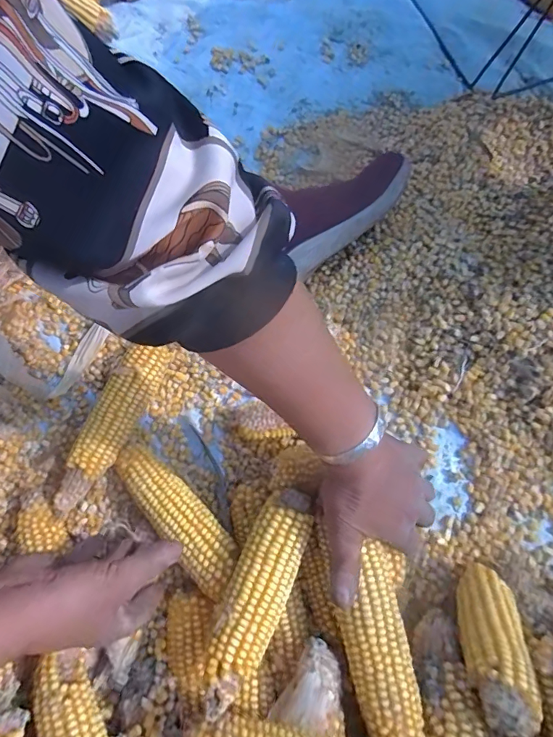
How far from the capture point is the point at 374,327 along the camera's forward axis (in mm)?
536

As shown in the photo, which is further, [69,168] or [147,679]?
[147,679]

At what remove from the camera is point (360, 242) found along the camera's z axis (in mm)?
548

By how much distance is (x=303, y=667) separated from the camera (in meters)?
0.360

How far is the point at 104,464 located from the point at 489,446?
0.402 metres

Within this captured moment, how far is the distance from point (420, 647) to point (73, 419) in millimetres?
384

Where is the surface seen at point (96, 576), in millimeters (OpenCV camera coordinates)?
(-124, 141, 299)

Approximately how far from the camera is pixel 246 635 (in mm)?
340

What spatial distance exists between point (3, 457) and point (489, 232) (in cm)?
62.6

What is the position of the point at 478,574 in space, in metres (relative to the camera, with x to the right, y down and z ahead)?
(0.175, 0.181, 0.435)

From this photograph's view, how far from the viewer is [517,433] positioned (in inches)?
20.32

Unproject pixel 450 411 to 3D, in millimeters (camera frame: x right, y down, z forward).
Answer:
(187, 46, 525)

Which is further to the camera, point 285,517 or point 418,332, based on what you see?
point 418,332

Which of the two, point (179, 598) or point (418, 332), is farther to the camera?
point (418, 332)

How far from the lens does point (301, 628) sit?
0.407 meters

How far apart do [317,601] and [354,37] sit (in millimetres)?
773

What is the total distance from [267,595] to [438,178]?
1.658ft

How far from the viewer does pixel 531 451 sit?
0.513 metres

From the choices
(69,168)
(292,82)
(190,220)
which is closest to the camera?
(69,168)

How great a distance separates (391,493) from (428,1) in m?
0.784

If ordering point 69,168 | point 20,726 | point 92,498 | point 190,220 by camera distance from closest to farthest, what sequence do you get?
point 69,168 < point 190,220 < point 20,726 < point 92,498

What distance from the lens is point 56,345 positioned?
0.492 meters

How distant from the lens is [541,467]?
0.509 meters
